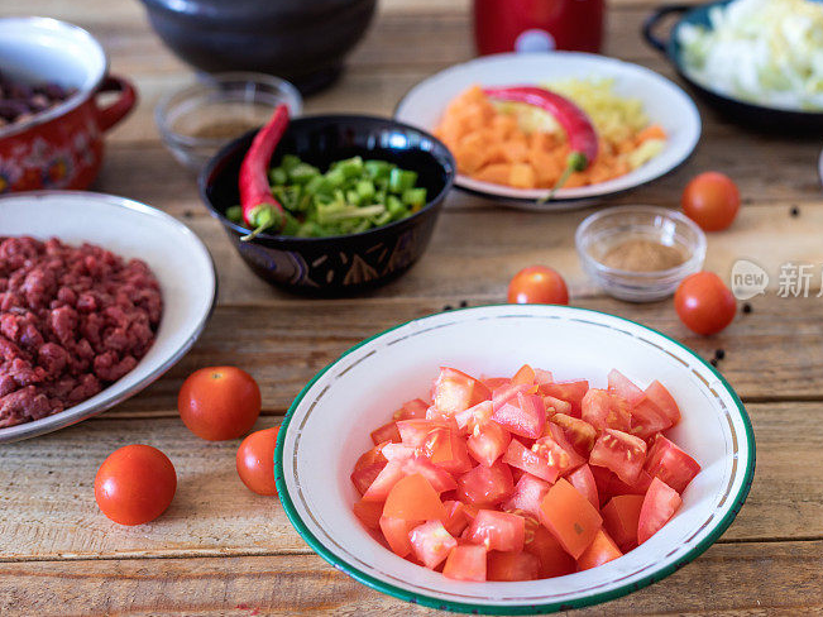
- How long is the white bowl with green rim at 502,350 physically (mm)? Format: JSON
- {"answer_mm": 241}
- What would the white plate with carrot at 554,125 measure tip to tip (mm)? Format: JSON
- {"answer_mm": 206}
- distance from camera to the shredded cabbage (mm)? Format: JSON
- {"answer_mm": 972}
